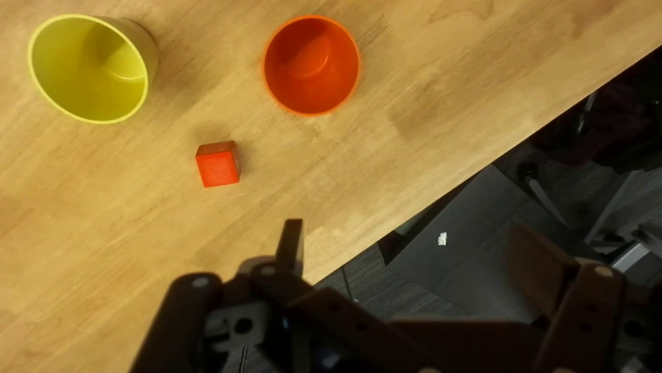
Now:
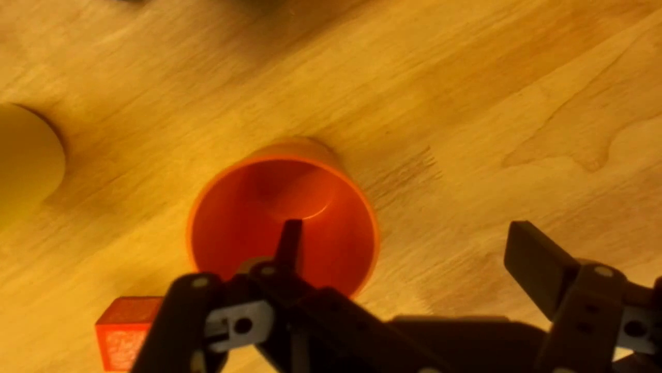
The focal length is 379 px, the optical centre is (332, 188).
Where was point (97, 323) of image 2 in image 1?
[196, 156]
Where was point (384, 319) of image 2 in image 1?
[368, 138]
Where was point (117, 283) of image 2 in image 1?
[198, 135]
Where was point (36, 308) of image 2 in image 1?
[148, 160]
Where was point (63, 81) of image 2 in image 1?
out of view
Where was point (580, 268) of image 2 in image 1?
on the gripper
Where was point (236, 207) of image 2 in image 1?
[273, 65]
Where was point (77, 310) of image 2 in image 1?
[175, 158]
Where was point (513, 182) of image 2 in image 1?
[437, 32]
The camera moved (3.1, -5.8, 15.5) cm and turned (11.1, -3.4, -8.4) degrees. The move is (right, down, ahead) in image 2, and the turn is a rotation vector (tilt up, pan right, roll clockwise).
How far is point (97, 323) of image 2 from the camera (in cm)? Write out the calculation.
Match in image 1: (196, 156)
Lens distortion: small
With the camera's turn undone = (196, 156) rotated by (-11.1, 3.4, 8.4) degrees = (222, 212)
Disparity in x = 222 − 97 = 125 px
Pixels from centre = 222 − 332 = -110 px
Depth = (focal length × move right − pixels from centre × move ahead) ÷ disparity = (379 × 3.1 − (-110) × 15.5) ÷ 125 = (1174.9 − (-1705)) ÷ 125 = 2879.9 ÷ 125 = 23.0 cm
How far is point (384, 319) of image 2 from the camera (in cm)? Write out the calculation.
Match in image 1: (368, 138)
Lens distortion: small
With the camera's turn undone = (368, 138) rotated by (-11.1, 3.4, 8.4) degrees = (392, 219)
Disparity in y = 219 − 319 = -100 px
Pixels from centre = 219 − 188 = 31 px
Depth = (focal length × move down − pixels from centre × move ahead) ÷ disparity = (379 × (-5.8) − 31 × 15.5) ÷ (-100) = (-2198.2 − 480.5) ÷ (-100) = -2678.7 ÷ (-100) = 26.8 cm
